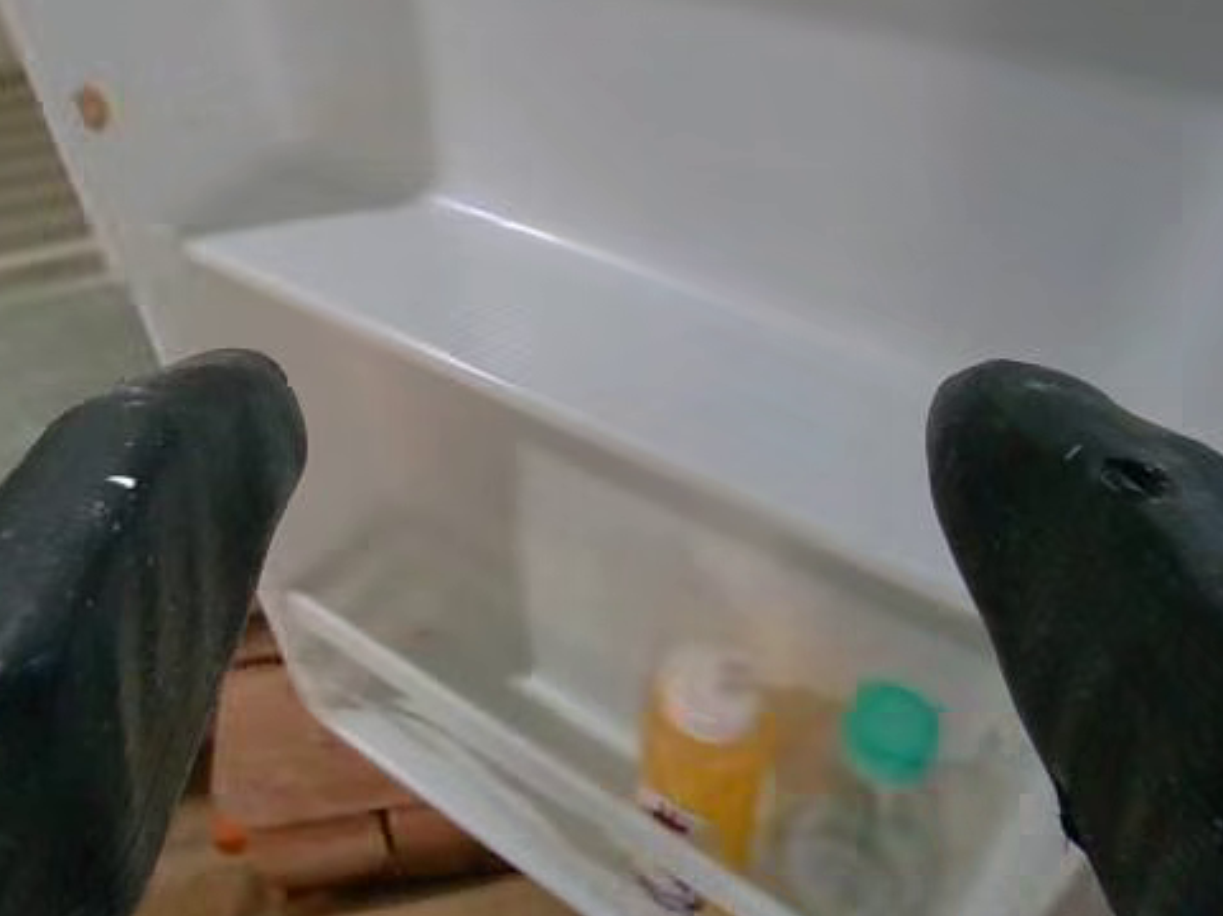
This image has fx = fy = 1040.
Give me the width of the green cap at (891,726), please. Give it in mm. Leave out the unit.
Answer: 32
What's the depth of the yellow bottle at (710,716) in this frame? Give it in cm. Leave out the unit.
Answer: 43.0
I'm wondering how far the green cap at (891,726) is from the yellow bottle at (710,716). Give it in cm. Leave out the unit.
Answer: 8.4
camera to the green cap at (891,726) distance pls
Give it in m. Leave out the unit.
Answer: 0.368
